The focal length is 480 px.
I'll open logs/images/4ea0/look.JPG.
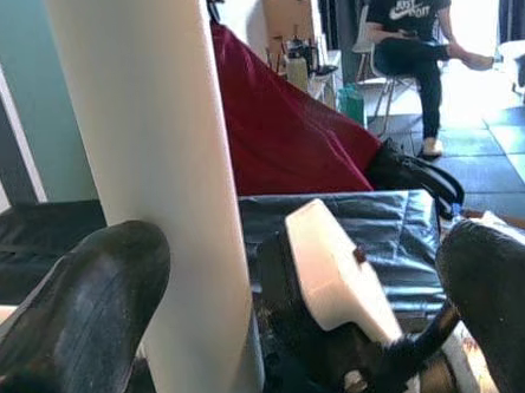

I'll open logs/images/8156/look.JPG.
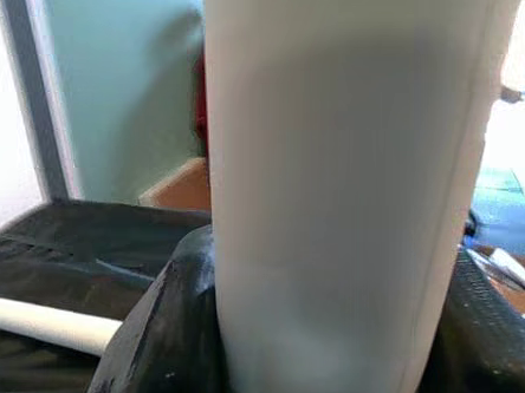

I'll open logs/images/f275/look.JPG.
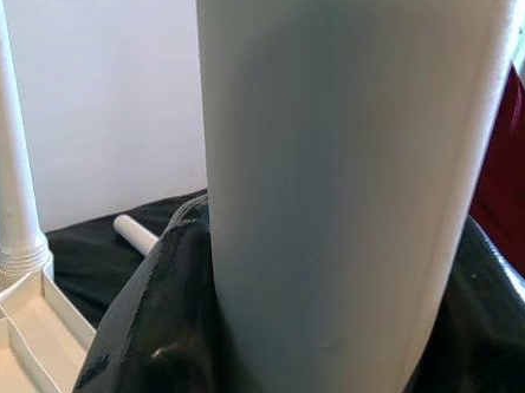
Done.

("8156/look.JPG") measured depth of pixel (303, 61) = 0.057m.
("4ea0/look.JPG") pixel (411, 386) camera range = 0.143m.
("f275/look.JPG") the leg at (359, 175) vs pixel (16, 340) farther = Pixel (16, 340).
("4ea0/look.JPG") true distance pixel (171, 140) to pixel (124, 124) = 0.011m.
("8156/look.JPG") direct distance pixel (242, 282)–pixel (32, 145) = 0.954m.
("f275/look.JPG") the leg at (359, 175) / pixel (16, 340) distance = 0.488m.
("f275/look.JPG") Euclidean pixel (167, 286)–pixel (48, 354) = 0.463m.
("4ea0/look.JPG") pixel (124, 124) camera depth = 0.099m.
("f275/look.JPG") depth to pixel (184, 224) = 0.074m.
